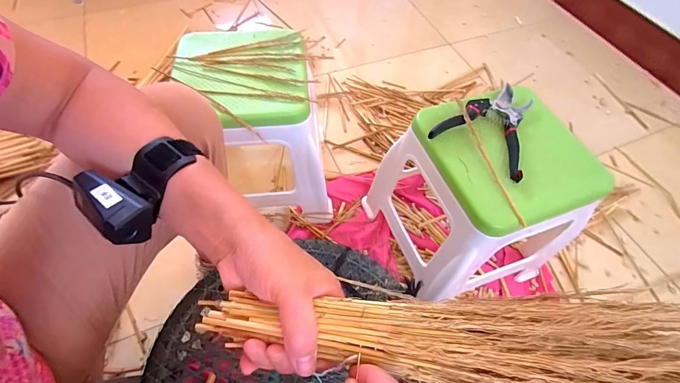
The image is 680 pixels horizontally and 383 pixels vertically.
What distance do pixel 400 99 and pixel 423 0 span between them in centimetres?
64.5

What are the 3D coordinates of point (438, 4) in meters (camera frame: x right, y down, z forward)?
(0.408, -0.769, 1.366)

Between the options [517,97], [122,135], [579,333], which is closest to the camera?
[579,333]

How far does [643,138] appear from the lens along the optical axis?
3.229 feet

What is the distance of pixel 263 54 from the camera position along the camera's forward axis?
61.9cm

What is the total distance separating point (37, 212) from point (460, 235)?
20.88 inches

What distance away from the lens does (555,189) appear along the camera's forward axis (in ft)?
1.569

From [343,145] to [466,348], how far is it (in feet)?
2.511

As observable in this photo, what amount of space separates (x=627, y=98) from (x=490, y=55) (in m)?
0.443

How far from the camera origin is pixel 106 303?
0.382 m

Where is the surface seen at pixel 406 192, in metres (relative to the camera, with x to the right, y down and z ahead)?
(0.167, 0.003, 0.827)

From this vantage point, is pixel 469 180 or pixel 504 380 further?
pixel 469 180

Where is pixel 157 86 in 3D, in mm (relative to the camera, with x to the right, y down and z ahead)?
(-205, -117, 371)

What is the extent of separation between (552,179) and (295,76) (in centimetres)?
44.5

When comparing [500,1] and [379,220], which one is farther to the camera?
[500,1]

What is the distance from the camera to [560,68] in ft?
3.718

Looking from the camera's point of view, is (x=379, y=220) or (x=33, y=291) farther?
(x=379, y=220)

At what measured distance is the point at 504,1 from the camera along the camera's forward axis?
1320 millimetres

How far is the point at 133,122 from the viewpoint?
285 millimetres

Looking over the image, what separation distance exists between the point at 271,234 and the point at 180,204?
0.260 ft

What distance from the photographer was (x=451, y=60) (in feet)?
3.763

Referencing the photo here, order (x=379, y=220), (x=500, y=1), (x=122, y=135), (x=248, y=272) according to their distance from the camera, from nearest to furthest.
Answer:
(x=248, y=272) → (x=122, y=135) → (x=379, y=220) → (x=500, y=1)

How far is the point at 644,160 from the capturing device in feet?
3.077
